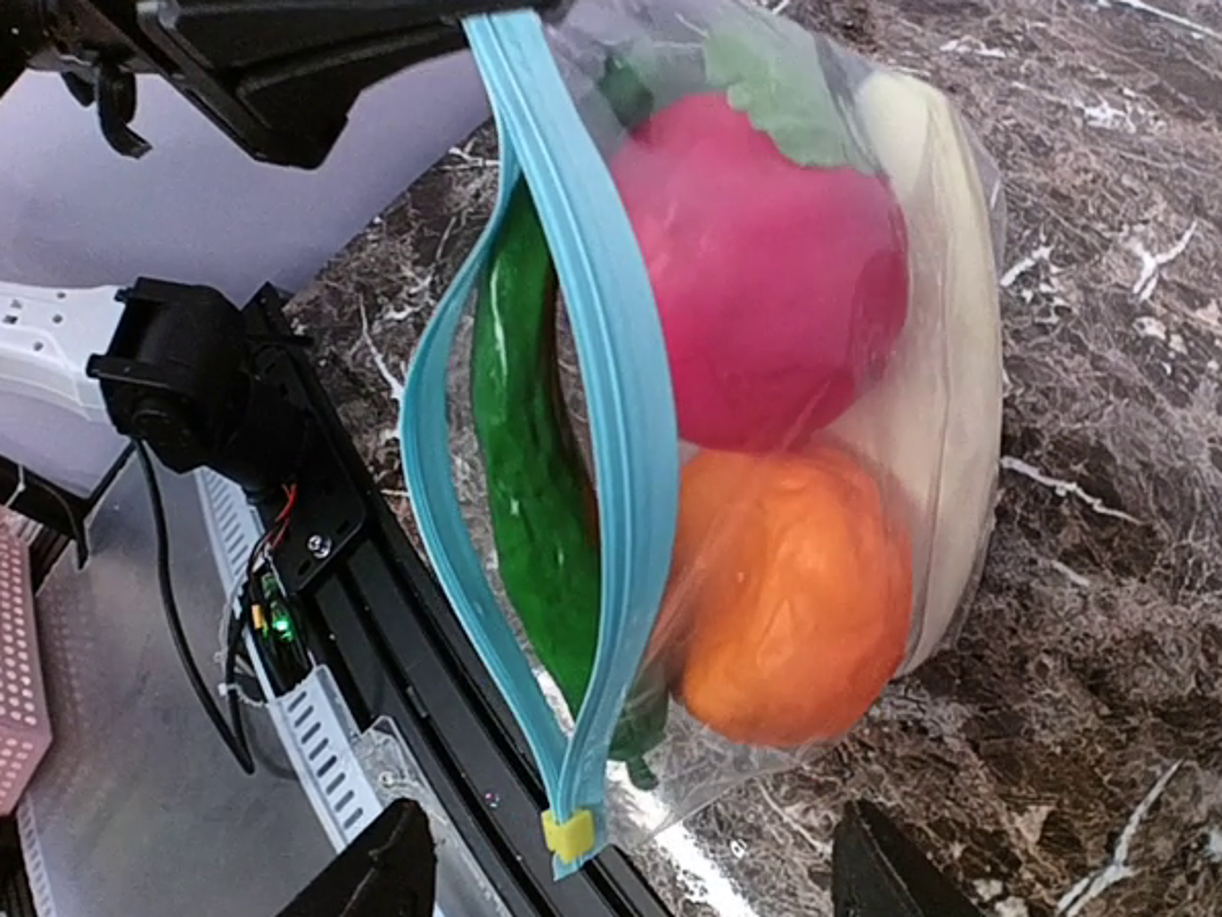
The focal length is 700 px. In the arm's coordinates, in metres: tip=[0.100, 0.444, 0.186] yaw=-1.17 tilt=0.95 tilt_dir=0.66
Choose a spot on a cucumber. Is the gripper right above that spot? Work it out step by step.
Cucumber: pixel (538, 483)
Going straight down, the gripper lands at: (794, 815)
Error right in the image ≈ -0.022 m
Error up in the image ≈ 0.066 m
Image right, in the arm's axes = (cos(yaw), sin(yaw)) = (cos(-1.17), sin(-1.17)) = (0.390, -0.921)
Image up, in the arm's axes = (-sin(yaw), cos(yaw)) = (0.921, 0.390)
Move = error right × image right + error up × image up = -0.022 × (0.390, -0.921) + 0.066 × (0.921, 0.390) = (0.052, 0.046) m
Target = tip + move = (0.100, 0.444) + (0.052, 0.046) = (0.152, 0.490) m
Length of the move = √(0.052² + 0.046²) = 0.069 m
Lined up (within 0.02 m)? 0.069 ≥ 0.02, so no
